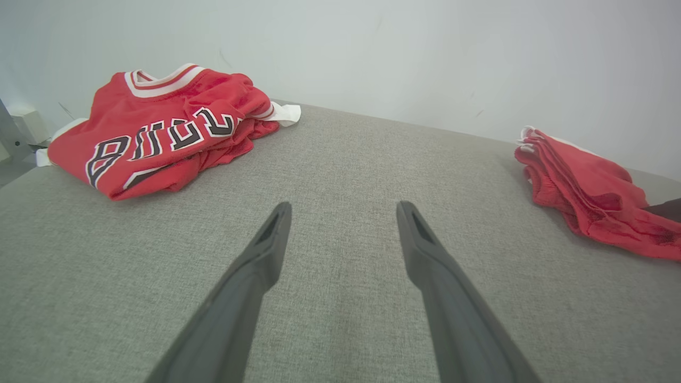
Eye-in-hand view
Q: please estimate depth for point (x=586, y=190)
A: It's roughly 24.0 cm from the lens.
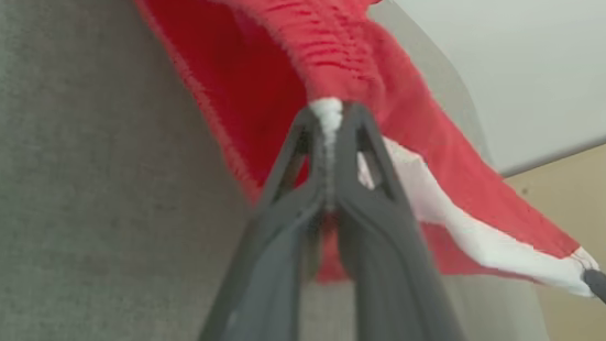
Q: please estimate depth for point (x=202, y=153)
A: It's roughly 20.7 cm from the lens.
